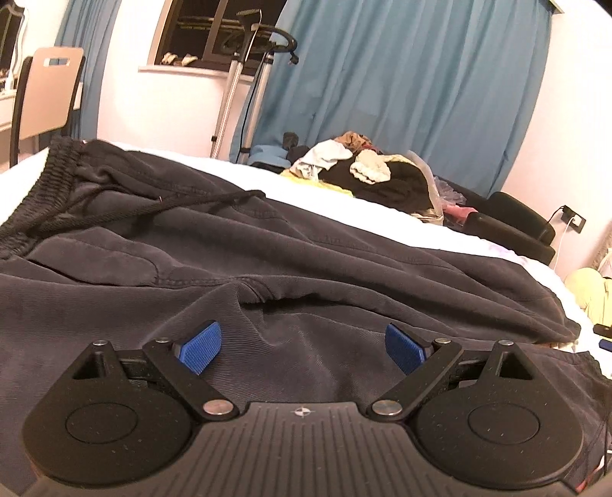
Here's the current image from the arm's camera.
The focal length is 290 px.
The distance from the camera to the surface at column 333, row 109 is 1.39 metres.
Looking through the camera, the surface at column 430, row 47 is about 1.17 metres away.
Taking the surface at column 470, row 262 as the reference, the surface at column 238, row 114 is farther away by 0.82 metres.
